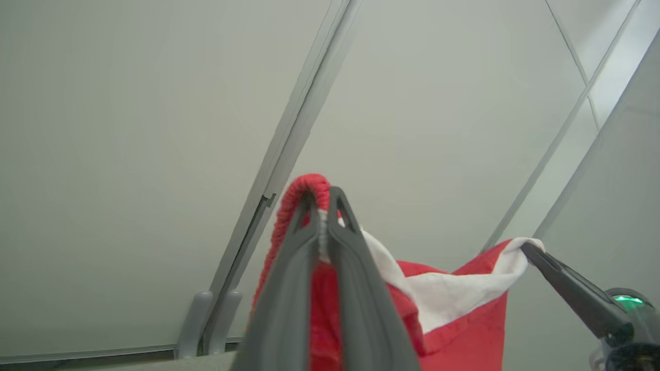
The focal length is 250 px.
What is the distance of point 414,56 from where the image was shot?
560 millimetres

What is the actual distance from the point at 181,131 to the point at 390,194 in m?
0.519

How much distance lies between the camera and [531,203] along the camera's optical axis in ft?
3.427

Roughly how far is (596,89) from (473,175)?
648 millimetres

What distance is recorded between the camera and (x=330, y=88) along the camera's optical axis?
0.505 m

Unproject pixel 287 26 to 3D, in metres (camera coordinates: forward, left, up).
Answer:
(0.424, 0.070, 0.258)

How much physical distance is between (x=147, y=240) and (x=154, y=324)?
0.710 ft

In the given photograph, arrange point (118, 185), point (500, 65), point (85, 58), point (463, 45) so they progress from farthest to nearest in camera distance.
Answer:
point (500, 65), point (463, 45), point (118, 185), point (85, 58)

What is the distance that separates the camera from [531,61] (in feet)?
2.445

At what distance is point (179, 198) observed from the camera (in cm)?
45.2

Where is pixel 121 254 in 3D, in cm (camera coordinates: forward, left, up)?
(44.2, 37.4, -13.7)

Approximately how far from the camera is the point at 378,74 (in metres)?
0.538

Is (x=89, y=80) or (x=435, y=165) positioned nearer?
(x=89, y=80)

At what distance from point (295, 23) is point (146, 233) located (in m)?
0.456

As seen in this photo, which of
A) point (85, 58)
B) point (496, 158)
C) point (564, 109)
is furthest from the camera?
point (564, 109)

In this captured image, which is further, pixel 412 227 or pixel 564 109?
pixel 564 109

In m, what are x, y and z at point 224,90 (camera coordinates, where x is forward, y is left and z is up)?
(0.418, 0.175, 0.146)

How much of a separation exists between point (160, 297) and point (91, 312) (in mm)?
118

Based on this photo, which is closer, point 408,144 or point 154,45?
point 154,45

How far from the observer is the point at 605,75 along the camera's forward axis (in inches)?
35.93

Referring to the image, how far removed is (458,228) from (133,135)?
0.997 meters

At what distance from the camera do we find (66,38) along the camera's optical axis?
1.003ft

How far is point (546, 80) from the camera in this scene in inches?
32.21
